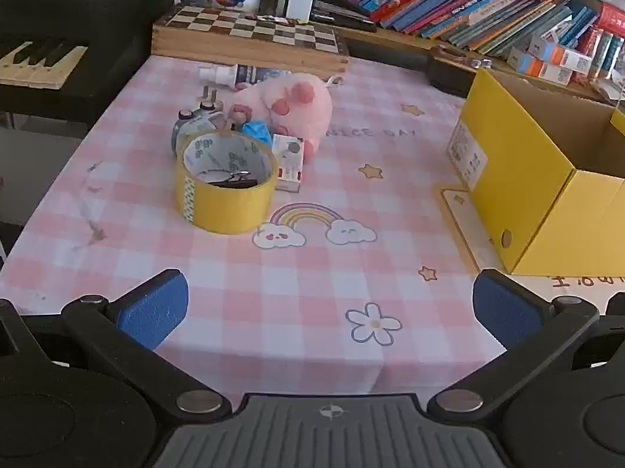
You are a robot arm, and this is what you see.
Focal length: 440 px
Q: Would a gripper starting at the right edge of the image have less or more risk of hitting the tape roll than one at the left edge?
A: less
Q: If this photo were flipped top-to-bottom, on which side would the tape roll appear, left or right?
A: left
